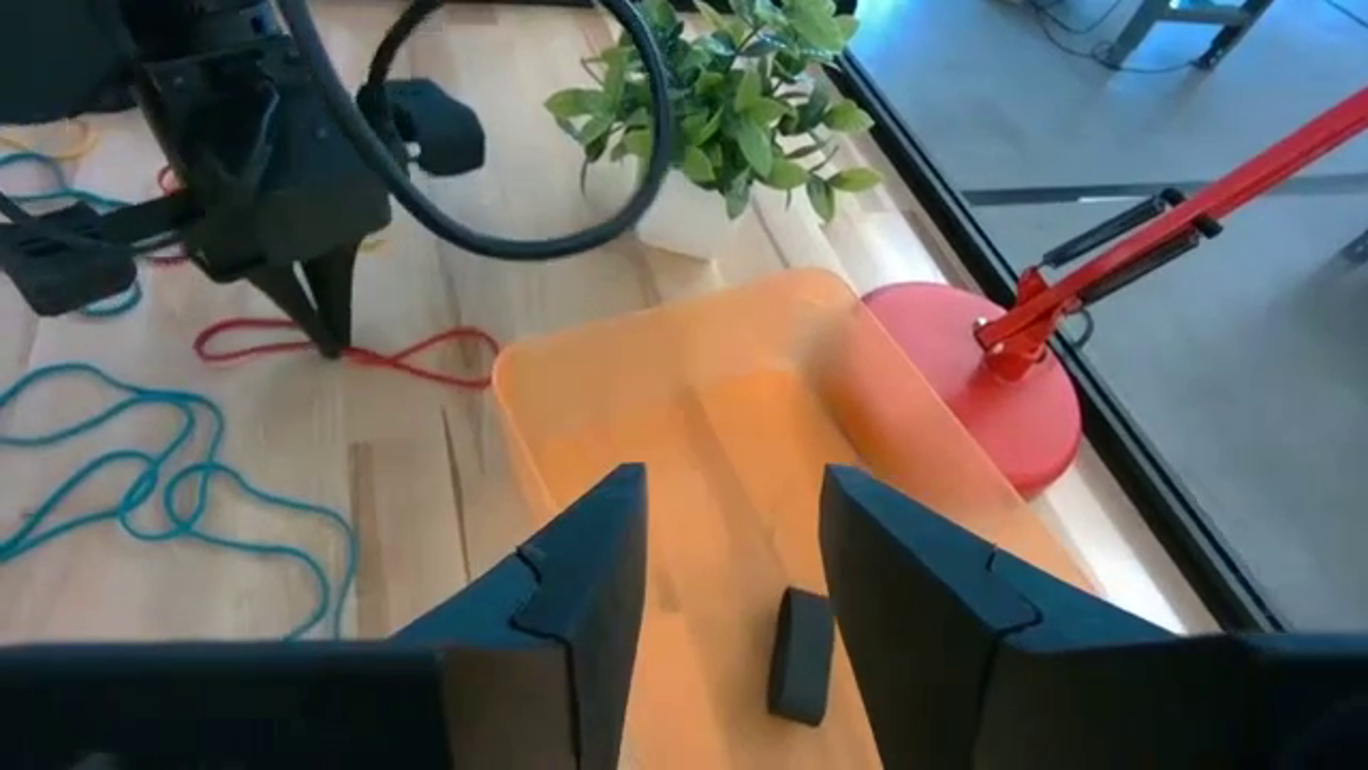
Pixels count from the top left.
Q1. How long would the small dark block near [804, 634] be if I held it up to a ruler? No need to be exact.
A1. 2 inches

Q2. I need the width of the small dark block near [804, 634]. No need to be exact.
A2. 1 inch

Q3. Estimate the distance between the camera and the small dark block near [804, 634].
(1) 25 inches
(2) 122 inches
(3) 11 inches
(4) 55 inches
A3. 3

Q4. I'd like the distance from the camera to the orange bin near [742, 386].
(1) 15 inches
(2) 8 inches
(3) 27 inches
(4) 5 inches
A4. 1

